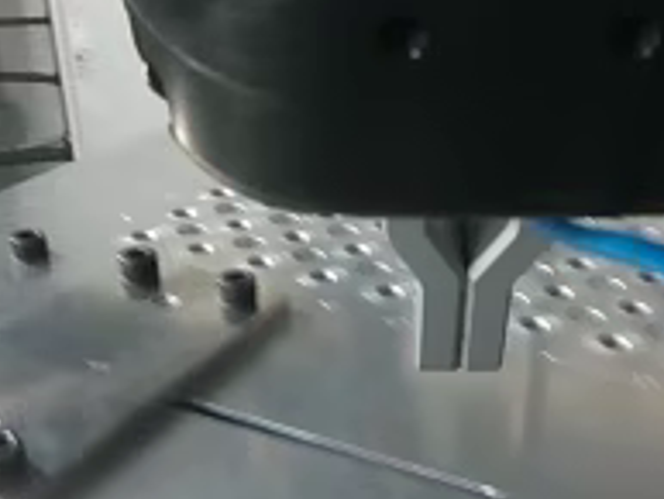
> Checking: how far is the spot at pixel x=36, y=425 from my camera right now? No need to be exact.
21 cm
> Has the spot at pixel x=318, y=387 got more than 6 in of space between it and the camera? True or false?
true
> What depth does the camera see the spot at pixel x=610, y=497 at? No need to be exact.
19 cm
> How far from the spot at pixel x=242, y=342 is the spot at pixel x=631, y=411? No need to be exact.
9 cm
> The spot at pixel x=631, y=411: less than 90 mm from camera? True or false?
false
